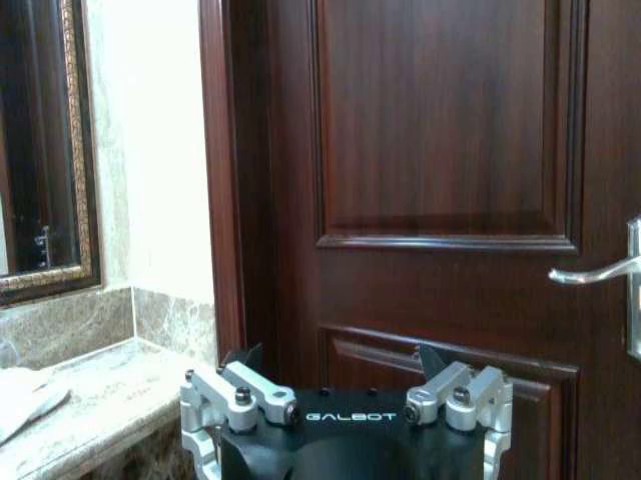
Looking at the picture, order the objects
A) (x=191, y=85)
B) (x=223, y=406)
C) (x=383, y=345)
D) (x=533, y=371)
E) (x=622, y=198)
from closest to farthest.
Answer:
1. (x=223, y=406)
2. (x=622, y=198)
3. (x=533, y=371)
4. (x=383, y=345)
5. (x=191, y=85)

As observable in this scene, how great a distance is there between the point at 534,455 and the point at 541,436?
0.027m

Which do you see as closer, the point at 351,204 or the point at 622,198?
the point at 622,198

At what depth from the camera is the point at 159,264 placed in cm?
86.4

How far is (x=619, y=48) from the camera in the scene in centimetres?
41.7

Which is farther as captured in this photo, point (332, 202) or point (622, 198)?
point (332, 202)

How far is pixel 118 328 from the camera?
0.894 metres

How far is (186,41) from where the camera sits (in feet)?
2.482

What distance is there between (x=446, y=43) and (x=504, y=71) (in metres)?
0.097

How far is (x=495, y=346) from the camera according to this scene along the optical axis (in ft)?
1.719

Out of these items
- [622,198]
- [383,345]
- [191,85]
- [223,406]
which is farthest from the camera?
[191,85]

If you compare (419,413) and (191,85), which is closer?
(419,413)

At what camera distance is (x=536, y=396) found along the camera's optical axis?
49.7 cm

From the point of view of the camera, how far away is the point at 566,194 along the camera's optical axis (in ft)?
1.503

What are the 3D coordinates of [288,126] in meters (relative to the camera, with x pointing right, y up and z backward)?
(-0.081, 0.194, -0.715)

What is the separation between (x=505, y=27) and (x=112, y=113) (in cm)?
95.6

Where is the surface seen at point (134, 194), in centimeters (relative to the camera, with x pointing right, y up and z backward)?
(-53.6, 10.6, -91.5)

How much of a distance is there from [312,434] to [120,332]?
961mm

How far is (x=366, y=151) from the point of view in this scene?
0.622 metres

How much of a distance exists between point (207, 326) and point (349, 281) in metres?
0.334

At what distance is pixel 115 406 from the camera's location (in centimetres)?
62.2

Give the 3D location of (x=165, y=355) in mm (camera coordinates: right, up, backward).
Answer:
(-398, -206, -812)

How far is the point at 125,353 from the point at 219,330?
31.5 cm
